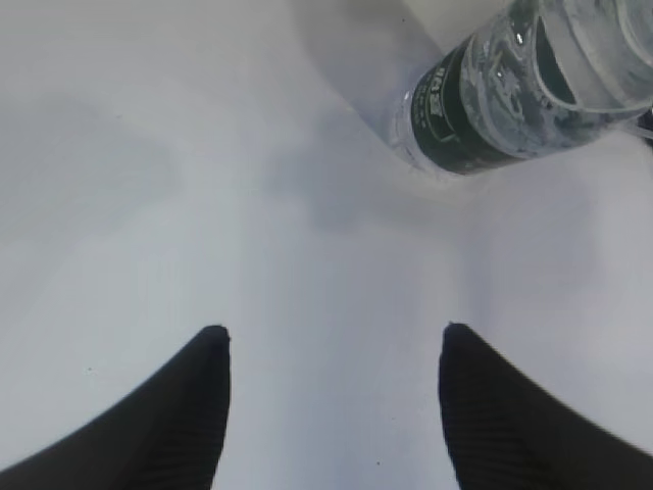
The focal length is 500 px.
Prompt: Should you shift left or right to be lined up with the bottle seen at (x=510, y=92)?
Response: Right

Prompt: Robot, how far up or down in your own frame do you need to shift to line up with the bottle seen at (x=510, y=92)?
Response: 5.4 centimeters up

